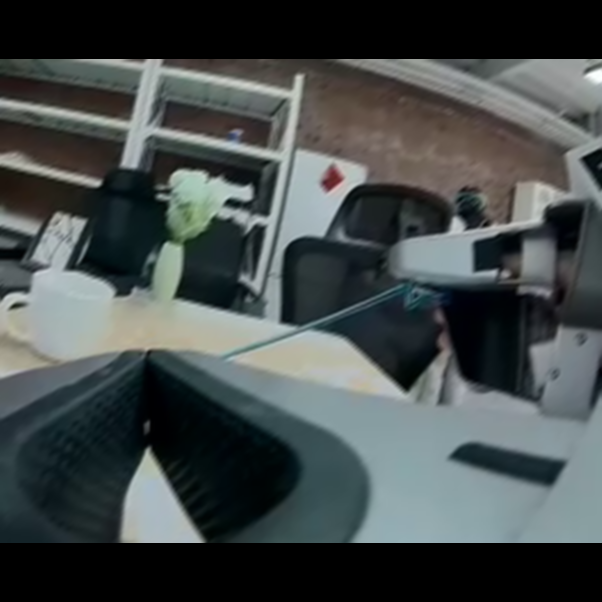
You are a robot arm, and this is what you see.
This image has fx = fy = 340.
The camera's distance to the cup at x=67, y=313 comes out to one foot.
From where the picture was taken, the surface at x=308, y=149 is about nine feet away.
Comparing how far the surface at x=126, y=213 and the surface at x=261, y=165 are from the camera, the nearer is the surface at x=126, y=213.
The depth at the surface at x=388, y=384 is two feet.
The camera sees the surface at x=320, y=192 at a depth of seven feet.
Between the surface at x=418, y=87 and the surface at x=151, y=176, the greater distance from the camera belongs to the surface at x=418, y=87.
